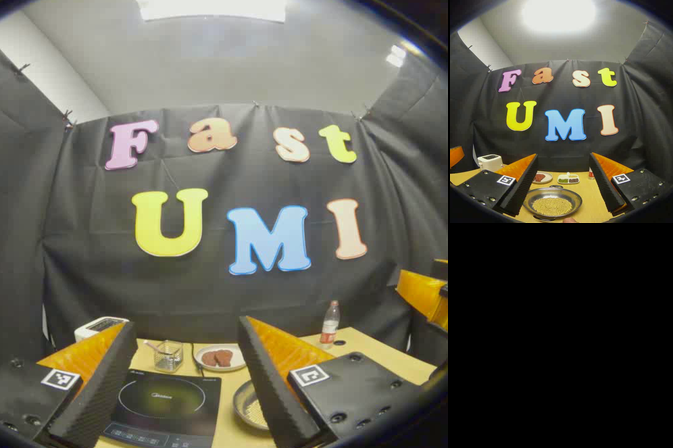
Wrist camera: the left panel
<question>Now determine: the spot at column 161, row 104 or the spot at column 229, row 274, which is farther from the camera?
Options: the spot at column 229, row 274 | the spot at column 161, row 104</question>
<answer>the spot at column 161, row 104</answer>
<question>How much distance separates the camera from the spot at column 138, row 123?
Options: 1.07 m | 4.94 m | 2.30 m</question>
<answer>1.07 m</answer>
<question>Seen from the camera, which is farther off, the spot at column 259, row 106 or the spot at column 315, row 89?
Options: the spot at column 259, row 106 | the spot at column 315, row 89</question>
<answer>the spot at column 315, row 89</answer>
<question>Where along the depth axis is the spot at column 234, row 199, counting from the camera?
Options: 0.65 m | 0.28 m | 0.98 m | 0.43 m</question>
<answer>0.98 m</answer>
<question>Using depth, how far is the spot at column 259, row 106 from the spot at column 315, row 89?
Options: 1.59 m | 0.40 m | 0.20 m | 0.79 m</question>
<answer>1.59 m</answer>
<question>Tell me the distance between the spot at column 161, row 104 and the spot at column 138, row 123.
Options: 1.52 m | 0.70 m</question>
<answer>1.52 m</answer>
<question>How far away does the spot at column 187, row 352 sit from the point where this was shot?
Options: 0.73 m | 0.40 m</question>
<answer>0.73 m</answer>
